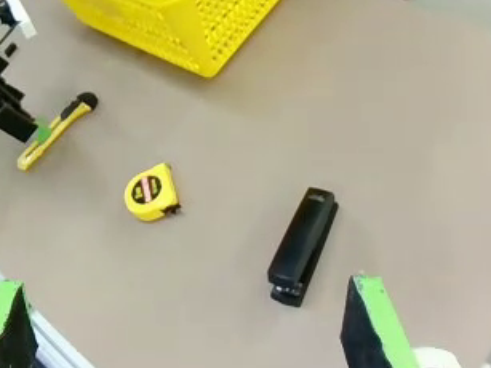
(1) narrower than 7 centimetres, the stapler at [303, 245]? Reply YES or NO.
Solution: YES
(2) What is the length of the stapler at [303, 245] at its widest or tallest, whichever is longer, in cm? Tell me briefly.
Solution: I'd put the stapler at [303, 245] at 12.1 centimetres.
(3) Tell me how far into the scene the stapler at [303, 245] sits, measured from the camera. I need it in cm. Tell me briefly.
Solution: Close to 54.8 centimetres.
